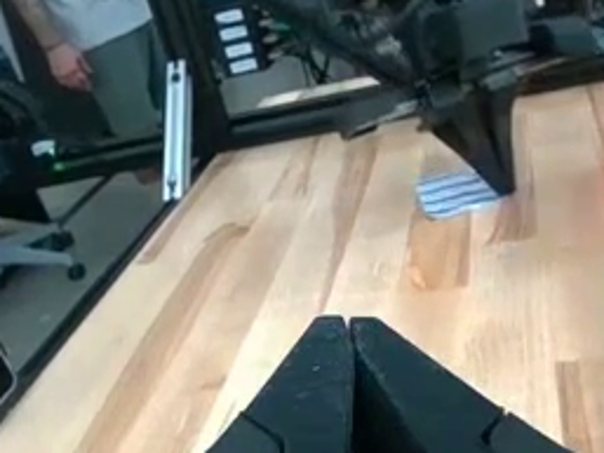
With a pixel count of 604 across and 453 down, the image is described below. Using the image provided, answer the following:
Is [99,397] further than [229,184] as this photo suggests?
No

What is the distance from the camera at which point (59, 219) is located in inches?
136.63

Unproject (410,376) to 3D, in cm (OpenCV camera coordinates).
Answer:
(1.2, 1.7, 8.5)

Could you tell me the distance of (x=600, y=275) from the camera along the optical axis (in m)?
0.427

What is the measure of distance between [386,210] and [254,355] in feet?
0.602

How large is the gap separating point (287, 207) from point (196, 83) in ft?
0.769

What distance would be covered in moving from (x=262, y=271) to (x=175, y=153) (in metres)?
0.259

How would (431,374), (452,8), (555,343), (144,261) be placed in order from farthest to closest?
(144,261) > (452,8) > (555,343) > (431,374)

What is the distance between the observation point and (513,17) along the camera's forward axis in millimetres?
480

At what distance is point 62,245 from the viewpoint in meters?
3.175

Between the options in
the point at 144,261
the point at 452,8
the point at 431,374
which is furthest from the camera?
the point at 144,261

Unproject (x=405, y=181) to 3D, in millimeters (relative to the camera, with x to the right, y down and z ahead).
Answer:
(83, -36, 618)

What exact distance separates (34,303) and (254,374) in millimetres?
2538

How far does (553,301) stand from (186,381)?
21.0cm

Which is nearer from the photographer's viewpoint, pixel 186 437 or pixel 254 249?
pixel 186 437

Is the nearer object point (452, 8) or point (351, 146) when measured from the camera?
point (452, 8)

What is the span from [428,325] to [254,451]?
1.221 ft

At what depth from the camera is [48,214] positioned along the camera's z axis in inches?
136.24

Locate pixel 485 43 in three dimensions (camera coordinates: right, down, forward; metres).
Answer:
(0.116, -0.116, 0.486)

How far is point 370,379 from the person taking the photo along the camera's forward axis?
3.37 inches

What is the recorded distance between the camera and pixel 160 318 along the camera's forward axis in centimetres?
52.2

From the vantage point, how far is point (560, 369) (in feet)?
1.197

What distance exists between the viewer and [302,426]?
7.2 cm
